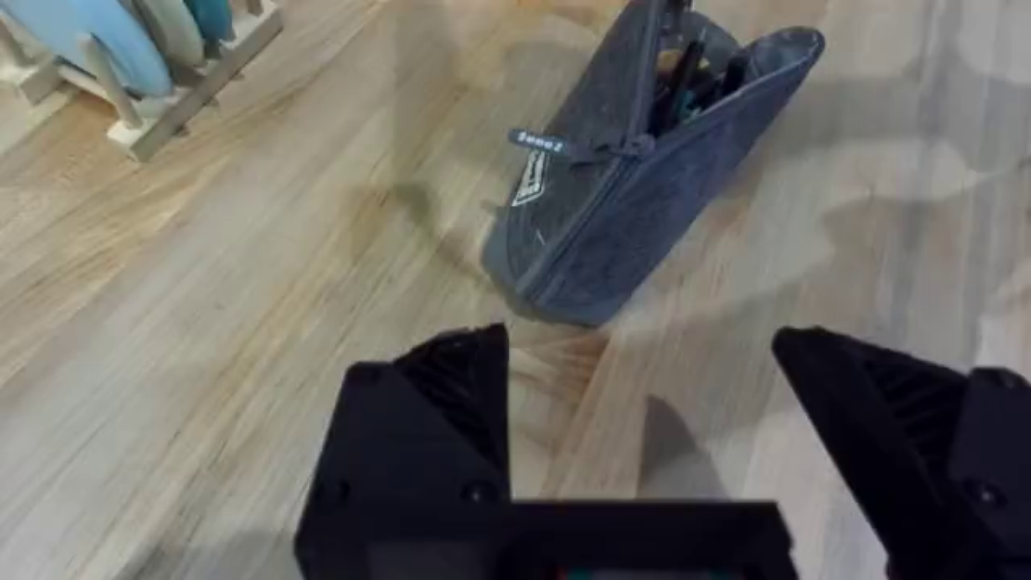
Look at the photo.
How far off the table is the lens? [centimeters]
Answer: 28.1 centimetres
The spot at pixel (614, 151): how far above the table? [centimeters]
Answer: 8.6 centimetres
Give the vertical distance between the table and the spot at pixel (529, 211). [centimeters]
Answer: 4.3 centimetres
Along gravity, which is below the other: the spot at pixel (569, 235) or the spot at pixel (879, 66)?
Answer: The spot at pixel (879, 66)
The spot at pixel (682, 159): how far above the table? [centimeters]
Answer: 8.2 centimetres
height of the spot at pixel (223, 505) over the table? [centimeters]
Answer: 0.0 centimetres
